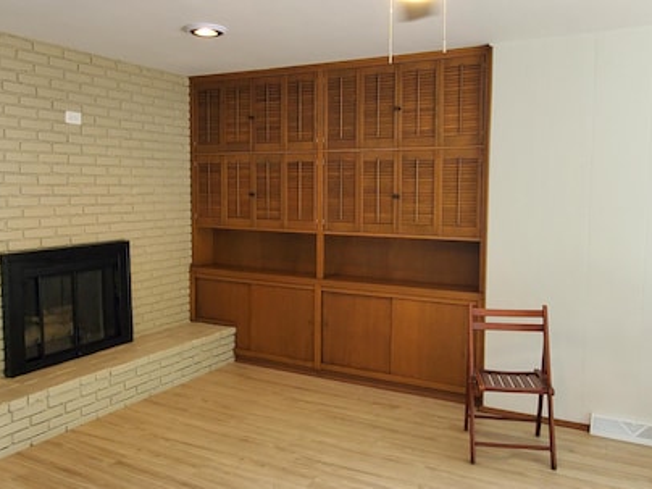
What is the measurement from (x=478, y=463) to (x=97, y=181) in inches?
118

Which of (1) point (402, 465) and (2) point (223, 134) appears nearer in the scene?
(1) point (402, 465)

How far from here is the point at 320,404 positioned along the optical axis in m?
3.97

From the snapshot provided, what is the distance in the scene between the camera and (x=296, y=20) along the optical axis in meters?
3.20

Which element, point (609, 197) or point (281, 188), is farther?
point (281, 188)

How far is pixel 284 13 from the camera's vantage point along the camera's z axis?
10.1ft

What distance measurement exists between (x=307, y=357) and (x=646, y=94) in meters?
2.80

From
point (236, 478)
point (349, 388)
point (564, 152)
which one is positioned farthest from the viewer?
point (349, 388)

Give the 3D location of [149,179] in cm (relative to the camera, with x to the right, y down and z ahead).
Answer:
(-133, -49, 456)

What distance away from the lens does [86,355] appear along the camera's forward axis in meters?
4.02

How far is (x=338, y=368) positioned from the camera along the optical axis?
444 cm

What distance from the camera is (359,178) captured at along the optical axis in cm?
427

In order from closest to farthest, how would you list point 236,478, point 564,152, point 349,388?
point 236,478
point 564,152
point 349,388

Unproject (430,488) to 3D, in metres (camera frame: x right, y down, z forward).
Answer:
(0.49, 1.15, 2.87)

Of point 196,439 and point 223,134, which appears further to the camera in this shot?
point 223,134

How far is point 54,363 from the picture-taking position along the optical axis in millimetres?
3803

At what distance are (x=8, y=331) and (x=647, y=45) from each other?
13.0 ft

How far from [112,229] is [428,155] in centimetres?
225

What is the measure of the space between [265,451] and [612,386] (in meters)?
2.00

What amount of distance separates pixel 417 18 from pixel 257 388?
2.63 metres

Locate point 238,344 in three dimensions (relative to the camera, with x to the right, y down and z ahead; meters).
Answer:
(-0.71, 0.80, 4.86)

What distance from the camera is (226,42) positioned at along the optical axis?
3.70m

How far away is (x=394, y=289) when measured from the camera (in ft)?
13.7
